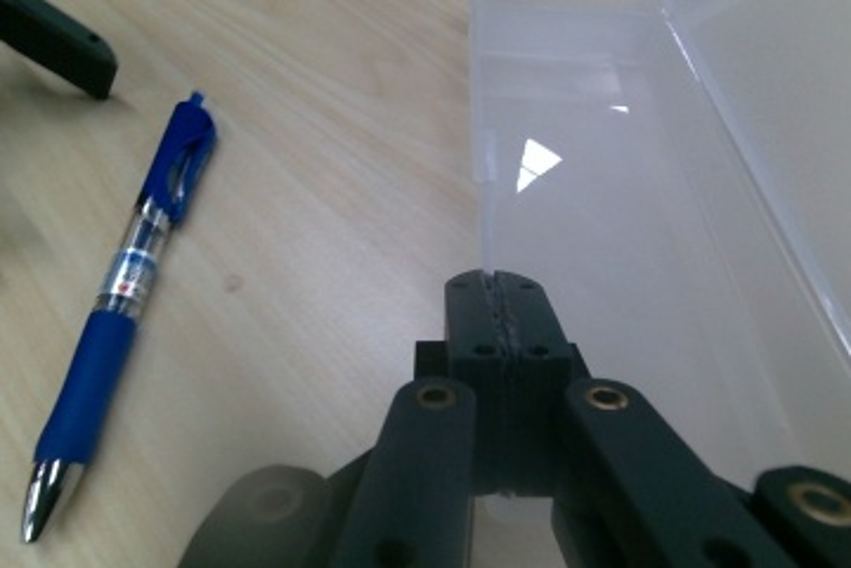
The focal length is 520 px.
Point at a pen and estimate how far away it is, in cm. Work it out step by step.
Pixel: (69, 436)
Edge pixels: (94, 310), (135, 327)
Size in pixels = sqrt((135 - 94)^2 + (327 - 310)^2) = 44 px
Actual size ≈ 1.1 cm
Distance from the camera = focal length * actual size / size in pixels = 520 * 1.1 / 44 = 13.0 cm
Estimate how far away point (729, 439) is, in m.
0.116
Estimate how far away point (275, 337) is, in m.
0.144
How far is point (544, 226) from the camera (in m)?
0.167
